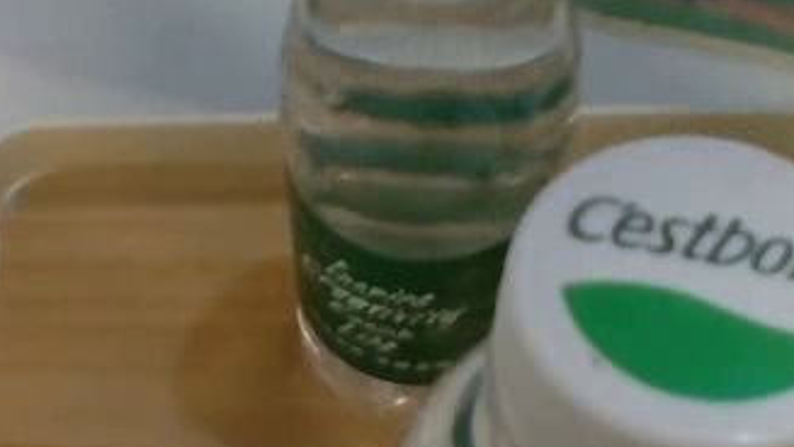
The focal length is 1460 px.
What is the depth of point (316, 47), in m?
0.267
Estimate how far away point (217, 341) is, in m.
0.400
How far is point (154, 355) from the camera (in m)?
0.399
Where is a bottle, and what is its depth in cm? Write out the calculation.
Location: (428, 112)
Edge pixels: (285, 78), (571, 78)
Apparent size = 571 − 285 = 286 px
Physical size ≈ 5.3 cm
Depth = focal length × physical size ÷ apparent size = 1460 × 5.3 ÷ 286 = 27.1 cm
